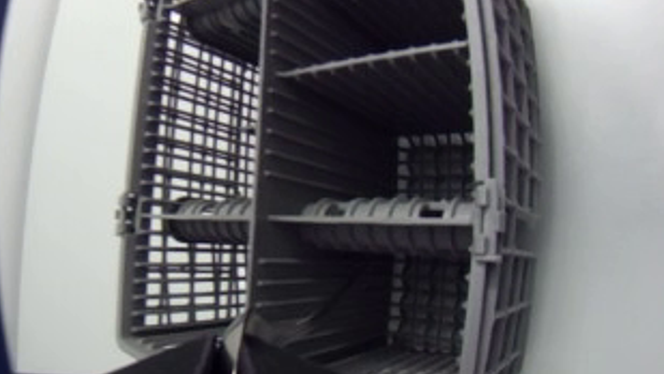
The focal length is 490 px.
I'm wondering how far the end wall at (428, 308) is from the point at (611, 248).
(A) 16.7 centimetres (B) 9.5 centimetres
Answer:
B
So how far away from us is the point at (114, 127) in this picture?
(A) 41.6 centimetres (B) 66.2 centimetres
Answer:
A
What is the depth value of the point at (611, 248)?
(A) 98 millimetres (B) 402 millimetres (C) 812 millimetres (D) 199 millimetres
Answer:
D
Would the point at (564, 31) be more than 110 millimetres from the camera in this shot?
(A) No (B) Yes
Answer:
B
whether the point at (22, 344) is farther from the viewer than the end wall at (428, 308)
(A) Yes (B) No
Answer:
A
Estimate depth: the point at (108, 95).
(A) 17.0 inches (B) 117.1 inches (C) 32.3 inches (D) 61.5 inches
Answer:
A
